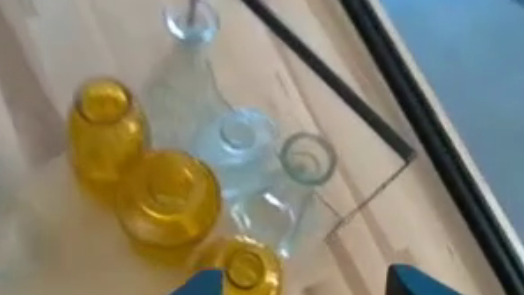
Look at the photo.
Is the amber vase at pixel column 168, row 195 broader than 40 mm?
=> yes
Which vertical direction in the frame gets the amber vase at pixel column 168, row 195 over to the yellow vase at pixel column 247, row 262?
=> down
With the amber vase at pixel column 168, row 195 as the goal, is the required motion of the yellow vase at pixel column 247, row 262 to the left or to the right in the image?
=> left
